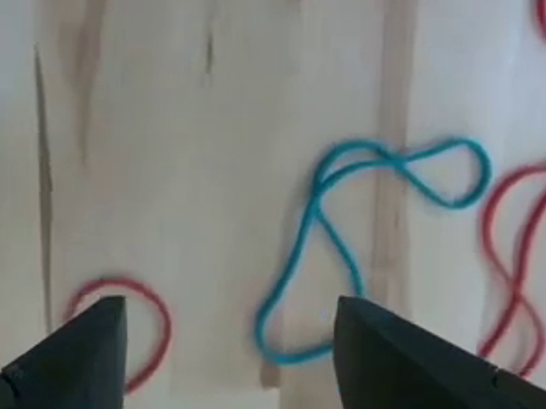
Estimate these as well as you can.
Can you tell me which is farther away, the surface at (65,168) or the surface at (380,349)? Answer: the surface at (65,168)
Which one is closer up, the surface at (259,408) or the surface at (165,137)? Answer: the surface at (165,137)
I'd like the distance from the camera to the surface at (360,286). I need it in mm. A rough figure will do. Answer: 238 millimetres
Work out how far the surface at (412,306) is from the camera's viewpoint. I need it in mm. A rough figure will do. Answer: 249 millimetres
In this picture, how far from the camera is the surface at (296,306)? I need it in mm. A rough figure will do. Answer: 230 millimetres
